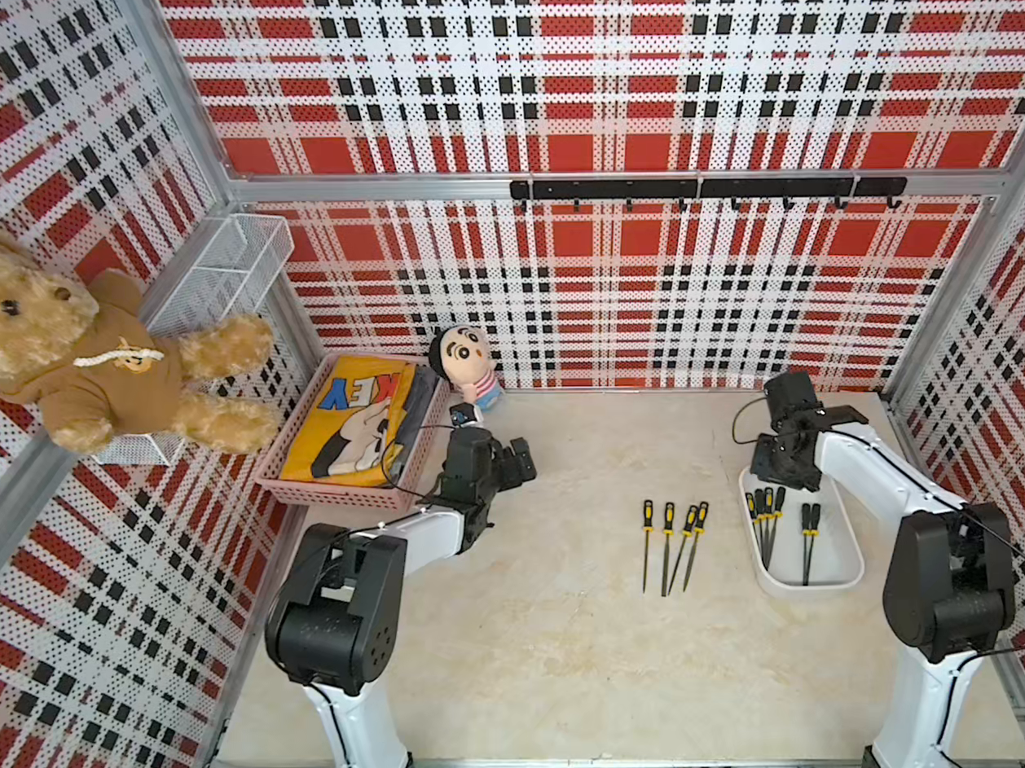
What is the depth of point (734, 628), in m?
0.917
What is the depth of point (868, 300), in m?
1.112
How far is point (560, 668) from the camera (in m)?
0.878
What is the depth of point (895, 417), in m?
1.244
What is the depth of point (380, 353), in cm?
121.9
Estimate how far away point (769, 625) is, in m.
0.920
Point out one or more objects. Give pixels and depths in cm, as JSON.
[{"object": "yellow printed folded cloth", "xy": [351, 430], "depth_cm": 108.7}, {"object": "cartoon boy plush doll", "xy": [460, 352], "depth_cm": 110.6}, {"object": "pink perforated basket", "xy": [354, 495], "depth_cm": 102.1}]
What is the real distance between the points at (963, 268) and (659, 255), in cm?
51.6
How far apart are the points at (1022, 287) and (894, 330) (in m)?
0.253
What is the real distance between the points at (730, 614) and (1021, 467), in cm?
50.7
